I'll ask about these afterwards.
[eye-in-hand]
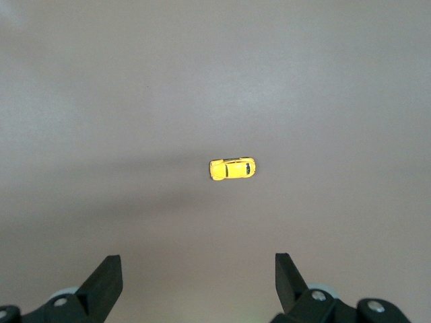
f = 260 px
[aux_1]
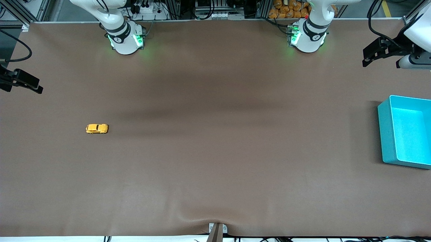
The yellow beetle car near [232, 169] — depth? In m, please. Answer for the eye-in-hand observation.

Roughly 0.605 metres

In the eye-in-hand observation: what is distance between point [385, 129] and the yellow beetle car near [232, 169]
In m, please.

Roughly 0.386 metres

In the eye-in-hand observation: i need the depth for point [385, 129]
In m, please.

Roughly 0.627 metres

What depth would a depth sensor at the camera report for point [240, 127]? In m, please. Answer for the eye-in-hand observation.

Roughly 0.622 metres

